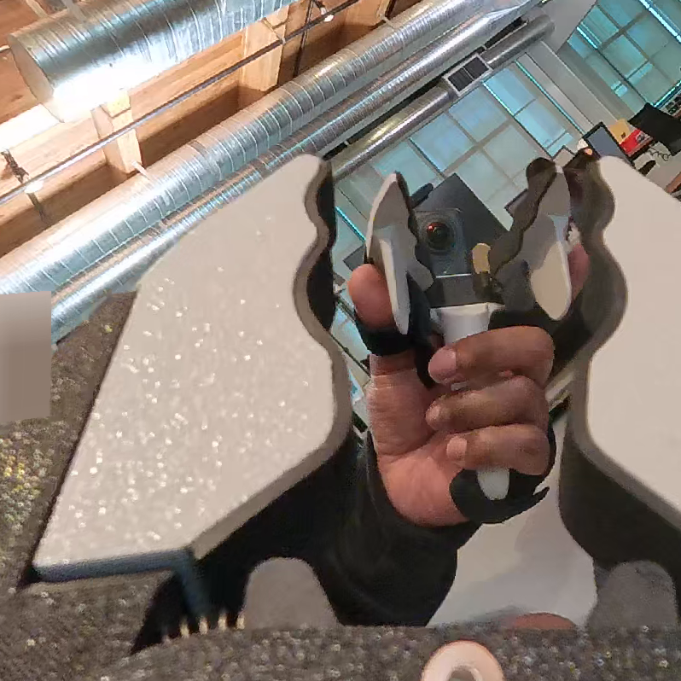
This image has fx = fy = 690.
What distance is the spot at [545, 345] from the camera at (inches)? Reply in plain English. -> Its depth is about 13.2 in.
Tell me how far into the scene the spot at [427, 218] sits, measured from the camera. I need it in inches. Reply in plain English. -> Roughly 17.5 in from the viewpoint.
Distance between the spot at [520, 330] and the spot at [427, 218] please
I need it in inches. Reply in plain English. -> Just about 5.4 in.
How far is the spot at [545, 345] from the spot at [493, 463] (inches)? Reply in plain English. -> About 2.4 in.
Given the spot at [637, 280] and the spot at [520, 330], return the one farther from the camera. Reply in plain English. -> That's the spot at [520, 330].
